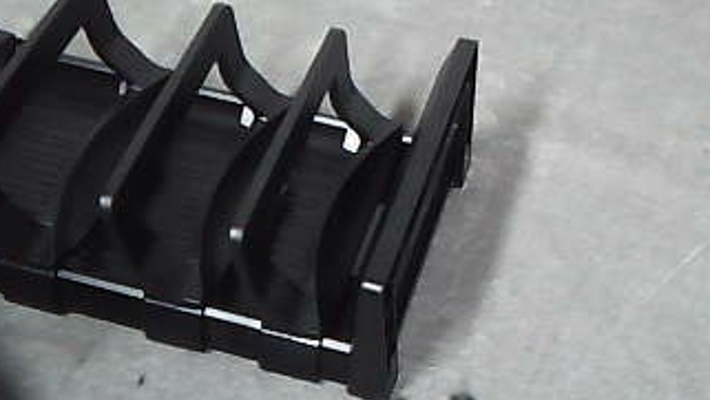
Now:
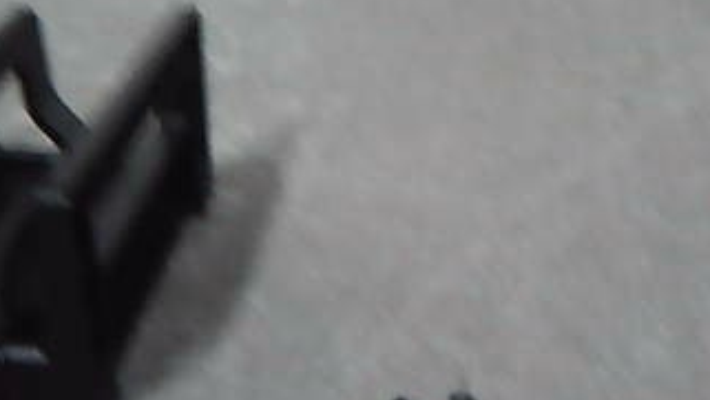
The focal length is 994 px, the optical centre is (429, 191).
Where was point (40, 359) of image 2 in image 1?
[346, 349]
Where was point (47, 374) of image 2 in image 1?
[350, 358]
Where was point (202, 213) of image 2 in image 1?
[462, 186]
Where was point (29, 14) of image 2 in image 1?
[342, 34]
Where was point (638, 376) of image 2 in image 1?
out of view
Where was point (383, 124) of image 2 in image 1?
[625, 90]
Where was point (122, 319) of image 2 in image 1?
[403, 314]
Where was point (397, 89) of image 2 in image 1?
[643, 42]
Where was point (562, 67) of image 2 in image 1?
out of view
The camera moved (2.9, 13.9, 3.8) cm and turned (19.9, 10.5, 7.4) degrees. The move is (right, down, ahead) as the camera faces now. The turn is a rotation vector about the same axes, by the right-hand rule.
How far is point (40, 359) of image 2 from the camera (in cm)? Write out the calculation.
Same point in image 1: (346, 349)
Lens distortion: small
Without the rotation = (346, 349) rotated by (-19.9, -10.5, -7.4) degrees = (182, 778)
Parallax in y = 778 − 359 = 419 px
Pixels from centre = 778 − 191 = 587 px
Depth = (focal length × move down − pixels from centre × move ahead) ÷ parallax = (994 × 13.9 − 587 × 3.8) ÷ 419 = (13816.6 − 2230.6) ÷ 419 = 11586 ÷ 419 = 27.7 cm
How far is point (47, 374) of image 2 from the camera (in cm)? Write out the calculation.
Same point in image 1: (350, 358)
Lens distortion: small
Without the rotation = (350, 358) rotated by (-19.9, -10.5, -7.4) degrees = (188, 789)
Parallax in y = 789 − 374 = 415 px
Pixels from centre = 789 − 191 = 598 px
Depth = (focal length × move down − pixels from centre × move ahead) ÷ parallax = (994 × 13.9 − 598 × 3.8) ÷ 415 = (13816.6 − 2272.4) ÷ 415 = 11544.2 ÷ 415 = 27.8 cm
